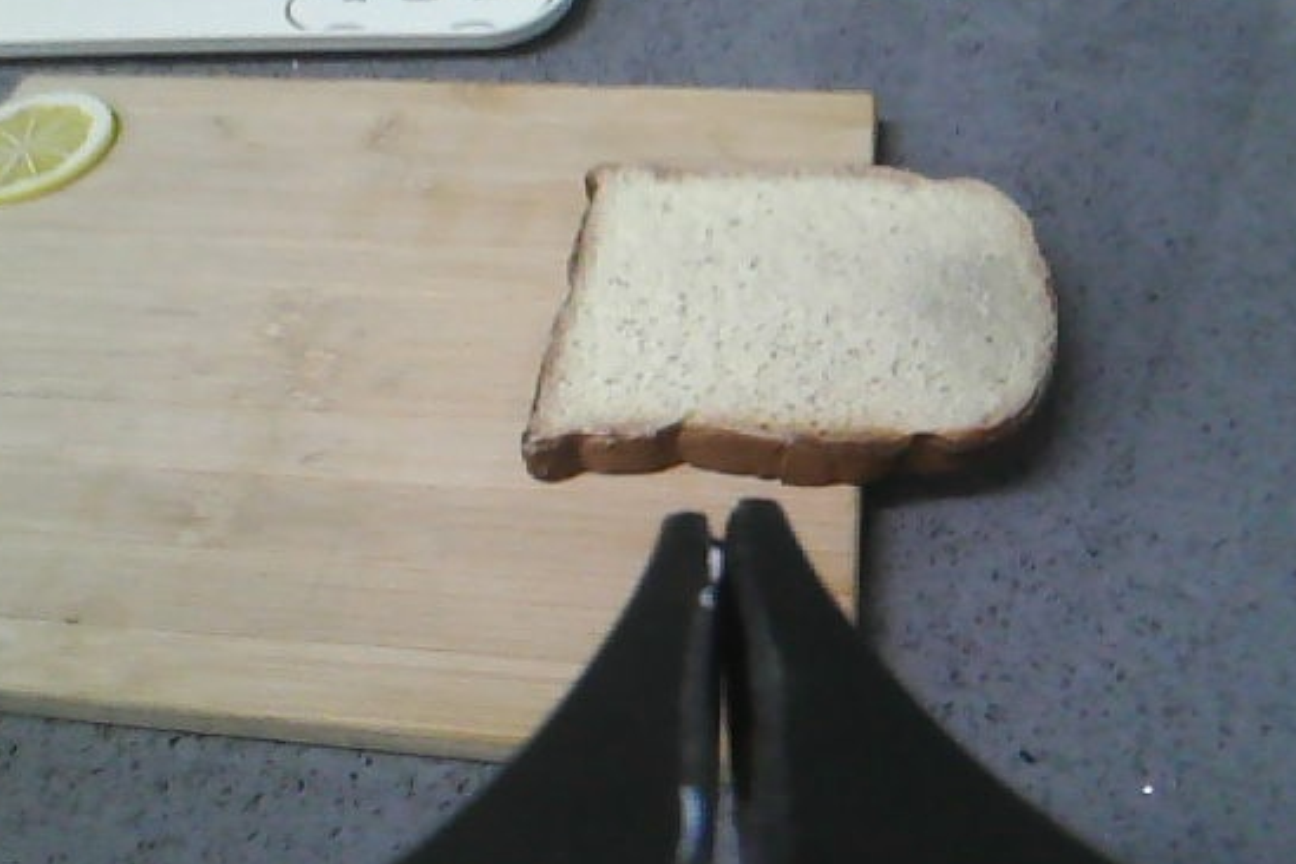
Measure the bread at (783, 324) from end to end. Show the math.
Real size ≈ 13.4 cm
Edge pixels: (556, 323), (1057, 327)
Size in pixels = sqrt((1057 - 556)^2 + (327 - 323)^2) = 501 px
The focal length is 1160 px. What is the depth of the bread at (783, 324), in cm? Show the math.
Depth = focal length * real size / size in pixels = 1160 * 13.4 / 501 = 31.0 cm
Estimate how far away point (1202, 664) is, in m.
0.277
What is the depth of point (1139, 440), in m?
0.320
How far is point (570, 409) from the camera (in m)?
0.299
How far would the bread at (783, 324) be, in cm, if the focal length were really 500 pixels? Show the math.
Depth = focal length * real size / size in pixels = 500 * 13.4 / 501 = 13.4 cm
